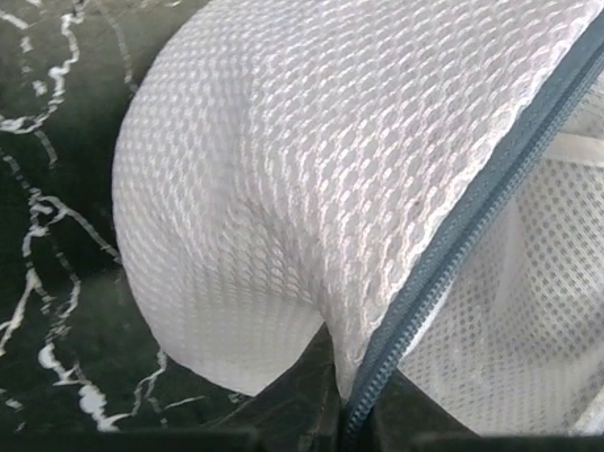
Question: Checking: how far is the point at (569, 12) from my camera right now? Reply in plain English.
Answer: The distance between the lens and the point at (569, 12) is 9.9 centimeters.

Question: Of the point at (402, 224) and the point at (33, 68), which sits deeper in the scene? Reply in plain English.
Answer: Depth comparison of the point at (402, 224) and the point at (33, 68): the farther is the point at (33, 68).

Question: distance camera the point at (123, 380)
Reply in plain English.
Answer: Relative to the camera, the point at (123, 380) sits at a depth of 24.4 centimeters.

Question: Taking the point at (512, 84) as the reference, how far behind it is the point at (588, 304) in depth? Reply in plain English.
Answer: The point at (588, 304) sits deeper in the scene than the point at (512, 84), by 9.0 centimeters.

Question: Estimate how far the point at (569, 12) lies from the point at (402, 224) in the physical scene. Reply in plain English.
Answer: The actual distance between the point at (402, 224) and the point at (569, 12) is close to 5.0 centimeters.

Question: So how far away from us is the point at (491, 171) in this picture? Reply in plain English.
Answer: The distance from the camera to the point at (491, 171) is 8.8 centimeters.

